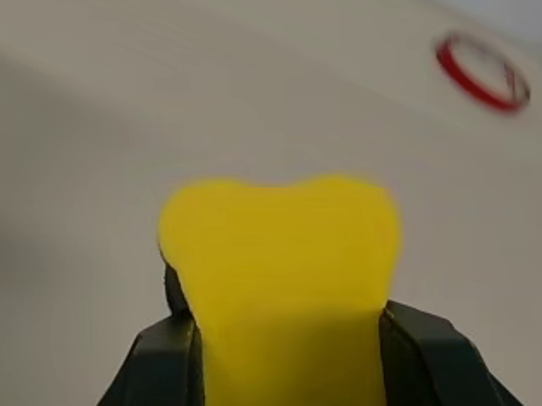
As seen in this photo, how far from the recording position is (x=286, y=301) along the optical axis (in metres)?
0.095

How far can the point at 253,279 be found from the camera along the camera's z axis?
3.74 inches

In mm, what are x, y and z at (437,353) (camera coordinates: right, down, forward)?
(19, 18, 80)

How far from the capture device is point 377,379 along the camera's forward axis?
92 millimetres

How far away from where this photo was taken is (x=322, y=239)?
0.100m

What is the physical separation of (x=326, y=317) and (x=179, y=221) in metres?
0.025

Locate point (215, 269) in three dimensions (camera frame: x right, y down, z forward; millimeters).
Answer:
(-8, 9, 95)

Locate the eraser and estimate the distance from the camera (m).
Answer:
[281, 305], 0.094 m

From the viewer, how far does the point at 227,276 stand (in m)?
0.095

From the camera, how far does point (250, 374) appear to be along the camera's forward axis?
3.52 inches

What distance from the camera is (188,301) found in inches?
3.63

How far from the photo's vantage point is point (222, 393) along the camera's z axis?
3.45 inches
